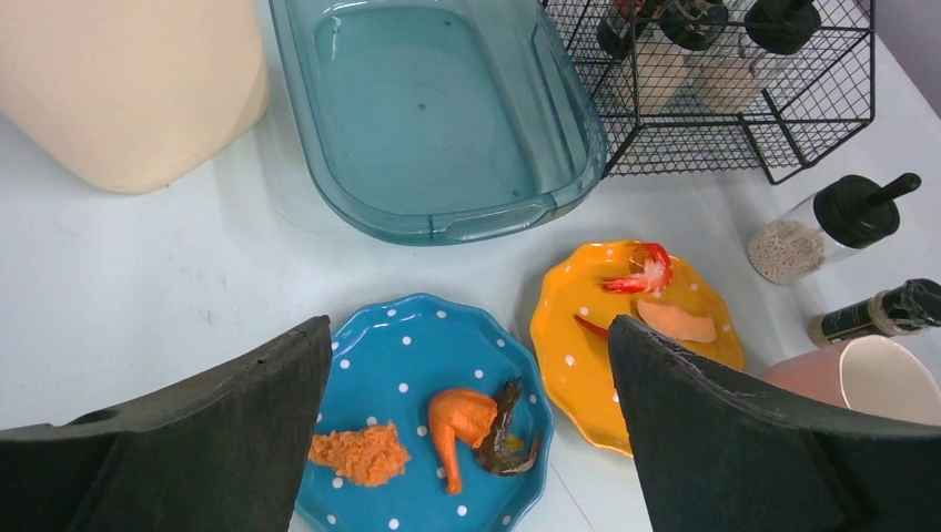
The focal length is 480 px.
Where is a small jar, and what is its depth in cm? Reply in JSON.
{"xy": [845, 218], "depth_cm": 40.7}
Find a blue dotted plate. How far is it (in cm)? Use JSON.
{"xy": [420, 346], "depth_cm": 38.5}
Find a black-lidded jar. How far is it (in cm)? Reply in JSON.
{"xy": [900, 313], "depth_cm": 39.3}
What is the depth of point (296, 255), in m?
0.404
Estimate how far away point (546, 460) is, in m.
0.353
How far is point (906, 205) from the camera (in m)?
0.577
